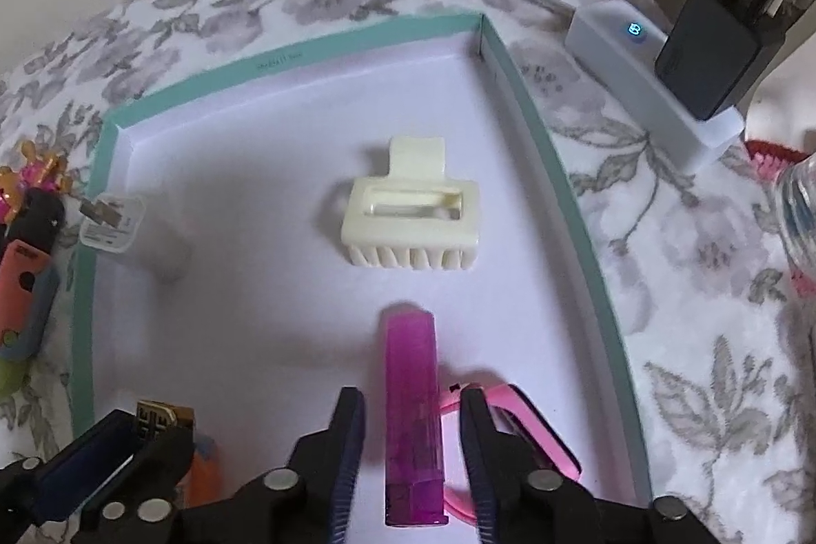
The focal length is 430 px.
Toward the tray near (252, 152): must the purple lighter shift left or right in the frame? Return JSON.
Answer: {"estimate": "left"}
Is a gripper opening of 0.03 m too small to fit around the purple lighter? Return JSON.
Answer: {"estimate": false}
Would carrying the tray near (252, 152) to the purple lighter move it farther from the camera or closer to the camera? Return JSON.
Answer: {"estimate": "closer"}
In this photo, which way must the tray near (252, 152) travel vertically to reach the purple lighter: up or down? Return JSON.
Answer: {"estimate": "down"}
